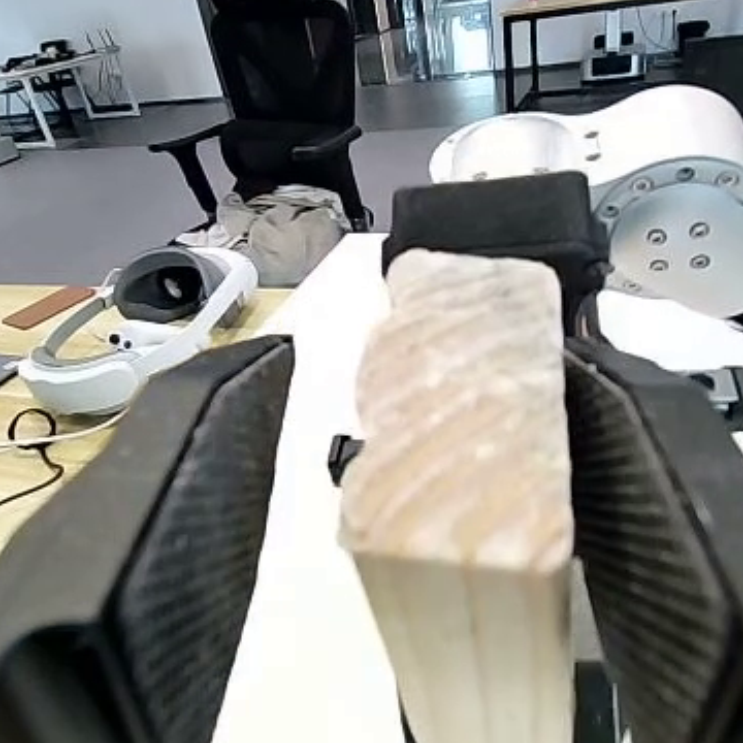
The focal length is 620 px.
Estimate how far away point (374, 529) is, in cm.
6.4
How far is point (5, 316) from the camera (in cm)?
99.1
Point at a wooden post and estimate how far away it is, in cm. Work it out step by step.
Pixel: (457, 517)
Edge pixels: (341, 533), (572, 533)
Size in pixels = 572 - 341 = 231 px
Actual size ~ 2.4 cm
Distance = focal length * actual size / size in pixels = 620 * 2.4 / 231 = 6.4 cm
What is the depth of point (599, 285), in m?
0.12
